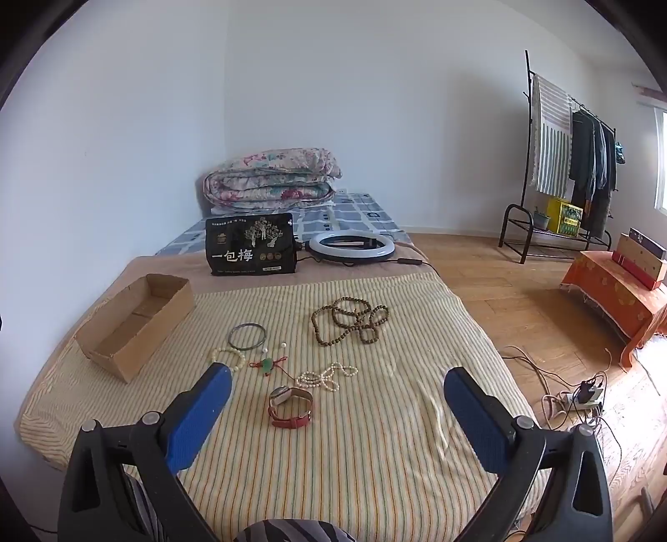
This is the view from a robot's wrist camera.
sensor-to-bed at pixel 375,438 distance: 0.269 meters
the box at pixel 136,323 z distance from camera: 0.431 meters
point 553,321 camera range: 0.910 meters
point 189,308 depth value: 0.485 meters
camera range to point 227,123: 1.403 meters
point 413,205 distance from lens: 1.813 meters
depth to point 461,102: 1.373 meters
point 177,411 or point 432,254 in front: point 177,411
